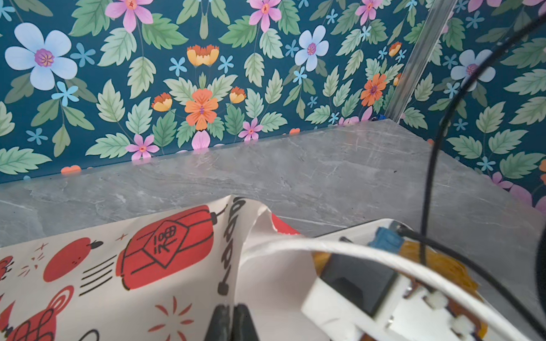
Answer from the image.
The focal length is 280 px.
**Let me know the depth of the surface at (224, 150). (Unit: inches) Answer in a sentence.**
Relative to the camera, the surface at (224, 150) sits at a depth of 22.7 in.

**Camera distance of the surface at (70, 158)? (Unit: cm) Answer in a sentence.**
The depth of the surface at (70, 158) is 44.8 cm.

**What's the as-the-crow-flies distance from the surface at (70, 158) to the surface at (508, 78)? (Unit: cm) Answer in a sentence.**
Measured in 3D, the distance from the surface at (70, 158) to the surface at (508, 78) is 89.9 cm.

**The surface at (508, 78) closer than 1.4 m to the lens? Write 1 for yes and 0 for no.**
1

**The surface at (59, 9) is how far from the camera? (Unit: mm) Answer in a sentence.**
In camera coordinates, the surface at (59, 9) has a depth of 341 mm.

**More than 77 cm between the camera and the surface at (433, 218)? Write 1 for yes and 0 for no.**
0

